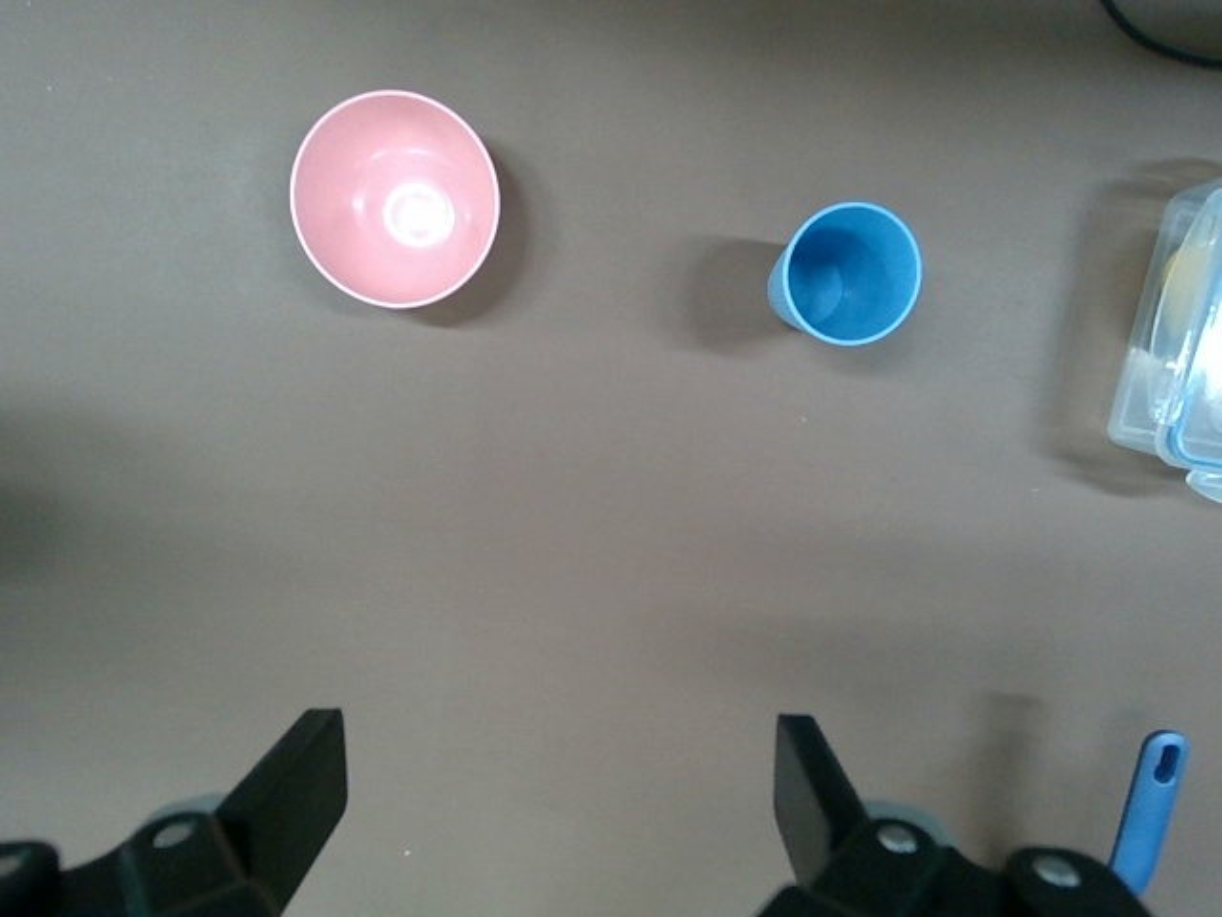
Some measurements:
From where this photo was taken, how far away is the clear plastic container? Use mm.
Roughly 502 millimetres

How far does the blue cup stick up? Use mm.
Roughly 98 millimetres

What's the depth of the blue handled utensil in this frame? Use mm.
Roughly 512 millimetres

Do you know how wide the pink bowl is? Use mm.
Roughly 134 millimetres

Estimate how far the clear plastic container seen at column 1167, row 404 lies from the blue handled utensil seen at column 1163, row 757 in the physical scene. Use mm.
Roughly 247 millimetres

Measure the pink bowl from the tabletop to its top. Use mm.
Roughly 48 millimetres

